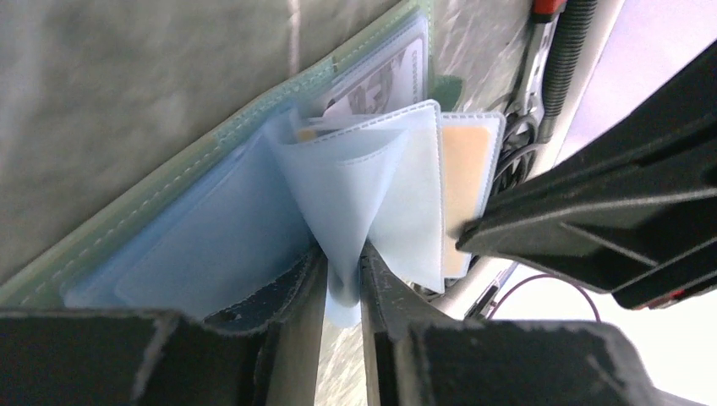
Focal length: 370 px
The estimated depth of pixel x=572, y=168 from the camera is 12.7cm.
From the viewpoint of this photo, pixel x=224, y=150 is 10.2cm away.
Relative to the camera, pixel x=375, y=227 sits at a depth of 14.8cm.
